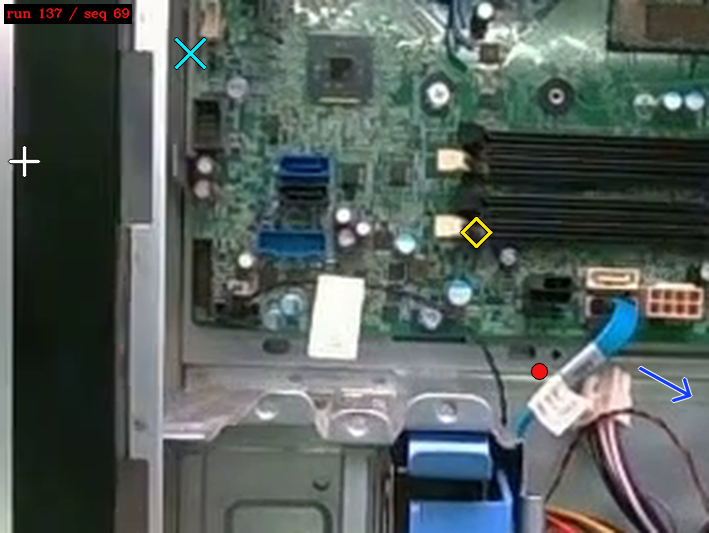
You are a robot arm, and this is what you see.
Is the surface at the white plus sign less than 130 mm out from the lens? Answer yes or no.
no
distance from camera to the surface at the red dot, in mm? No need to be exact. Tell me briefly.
Somewhere near 355 mm.
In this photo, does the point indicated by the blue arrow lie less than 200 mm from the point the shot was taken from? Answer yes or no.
no
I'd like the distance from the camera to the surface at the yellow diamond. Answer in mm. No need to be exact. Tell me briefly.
About 338 mm.
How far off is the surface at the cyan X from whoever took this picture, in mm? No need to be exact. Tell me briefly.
Close to 352 mm.
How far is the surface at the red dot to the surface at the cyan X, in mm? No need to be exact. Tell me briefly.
Roughly 157 mm in a straight line.
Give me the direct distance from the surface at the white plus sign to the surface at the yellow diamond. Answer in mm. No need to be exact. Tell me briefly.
The distance is about 176 mm.
